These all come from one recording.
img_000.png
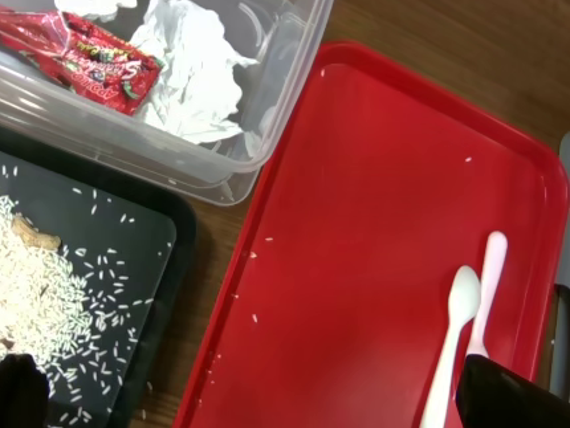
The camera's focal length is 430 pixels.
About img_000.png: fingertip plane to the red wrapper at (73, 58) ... 249 mm
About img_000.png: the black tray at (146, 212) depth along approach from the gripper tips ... 220 mm
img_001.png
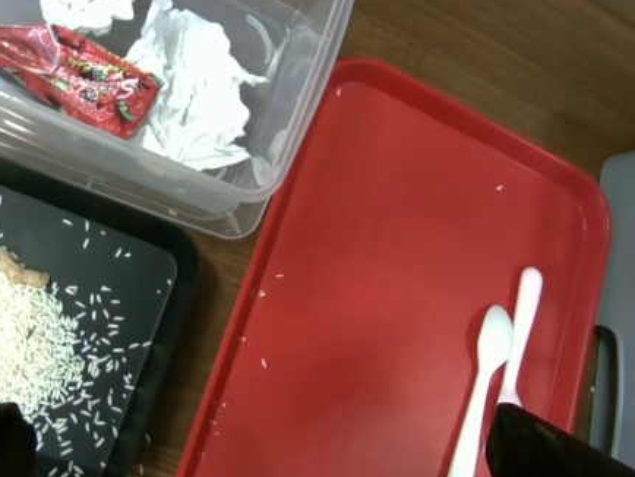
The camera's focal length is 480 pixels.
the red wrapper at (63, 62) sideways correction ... 125 mm to the left
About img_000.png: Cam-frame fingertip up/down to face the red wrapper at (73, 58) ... up
